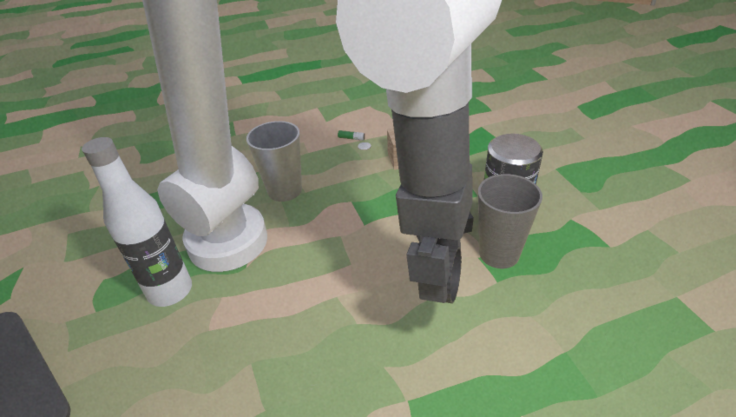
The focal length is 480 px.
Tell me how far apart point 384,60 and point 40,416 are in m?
0.52

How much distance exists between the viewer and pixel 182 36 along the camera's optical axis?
452 millimetres

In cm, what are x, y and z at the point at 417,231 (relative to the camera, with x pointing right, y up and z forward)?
(4.4, -2.1, 43.7)

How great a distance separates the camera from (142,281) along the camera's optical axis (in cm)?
59.9

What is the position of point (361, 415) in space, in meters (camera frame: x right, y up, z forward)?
(-0.007, -0.217, 0.507)

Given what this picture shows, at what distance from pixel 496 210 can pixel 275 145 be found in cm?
38.1

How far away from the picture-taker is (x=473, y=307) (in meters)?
0.60

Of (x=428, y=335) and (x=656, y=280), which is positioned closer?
(x=428, y=335)

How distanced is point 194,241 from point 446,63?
48.3 cm

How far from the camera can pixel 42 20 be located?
1529 millimetres

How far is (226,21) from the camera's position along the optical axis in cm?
142.9

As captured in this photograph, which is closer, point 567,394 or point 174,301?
point 567,394

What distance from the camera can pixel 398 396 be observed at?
0.52 m

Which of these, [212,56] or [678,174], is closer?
[212,56]

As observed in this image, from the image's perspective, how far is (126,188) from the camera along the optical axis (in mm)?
530

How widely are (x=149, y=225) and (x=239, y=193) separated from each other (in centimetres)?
11.9

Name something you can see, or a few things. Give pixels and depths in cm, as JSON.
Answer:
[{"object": "bottle", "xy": [138, 228], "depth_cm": 54.6}, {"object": "battery", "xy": [351, 135], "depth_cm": 89.8}, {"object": "cup", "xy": [278, 161], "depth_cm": 71.8}]

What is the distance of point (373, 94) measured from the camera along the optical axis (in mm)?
1038
